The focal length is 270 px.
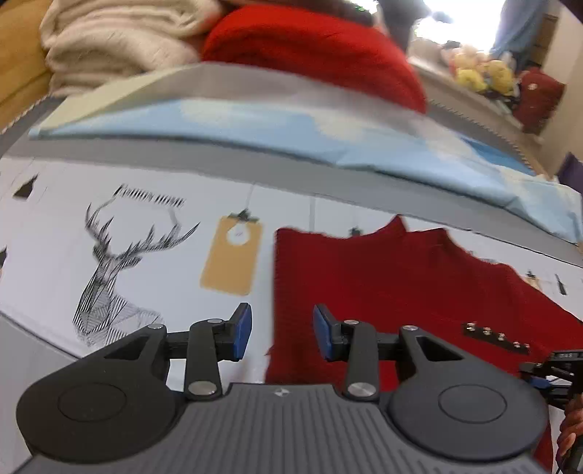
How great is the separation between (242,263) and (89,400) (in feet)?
0.93

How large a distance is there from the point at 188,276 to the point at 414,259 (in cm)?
30.5

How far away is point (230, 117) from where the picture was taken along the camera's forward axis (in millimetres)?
497

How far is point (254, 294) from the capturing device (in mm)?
307

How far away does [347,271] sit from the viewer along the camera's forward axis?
1.050ft

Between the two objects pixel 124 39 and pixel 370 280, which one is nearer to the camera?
pixel 370 280

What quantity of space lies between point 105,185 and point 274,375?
386 millimetres

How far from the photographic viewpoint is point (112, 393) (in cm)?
5.0

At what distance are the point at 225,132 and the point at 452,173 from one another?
0.50 m

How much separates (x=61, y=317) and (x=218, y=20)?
0.69 metres

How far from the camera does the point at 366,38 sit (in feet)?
1.52

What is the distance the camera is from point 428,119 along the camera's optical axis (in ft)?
1.90

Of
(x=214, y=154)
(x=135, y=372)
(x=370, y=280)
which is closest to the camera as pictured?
(x=135, y=372)

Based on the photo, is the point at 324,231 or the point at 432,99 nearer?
the point at 324,231

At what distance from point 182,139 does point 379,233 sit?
39.4 centimetres

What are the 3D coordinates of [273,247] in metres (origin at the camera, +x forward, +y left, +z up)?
(0.350, 0.015, -0.004)

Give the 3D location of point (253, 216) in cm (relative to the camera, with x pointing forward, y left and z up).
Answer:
(37.9, 4.4, 4.0)

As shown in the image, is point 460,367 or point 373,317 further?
point 373,317

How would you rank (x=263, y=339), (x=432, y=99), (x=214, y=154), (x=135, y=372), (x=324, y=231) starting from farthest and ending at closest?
(x=432, y=99) > (x=214, y=154) > (x=324, y=231) > (x=263, y=339) > (x=135, y=372)

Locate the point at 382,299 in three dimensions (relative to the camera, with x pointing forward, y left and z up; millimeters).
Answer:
(310, -118, -66)

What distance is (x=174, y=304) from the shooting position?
0.919 feet

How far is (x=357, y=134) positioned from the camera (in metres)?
0.54

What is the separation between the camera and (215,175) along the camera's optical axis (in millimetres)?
419
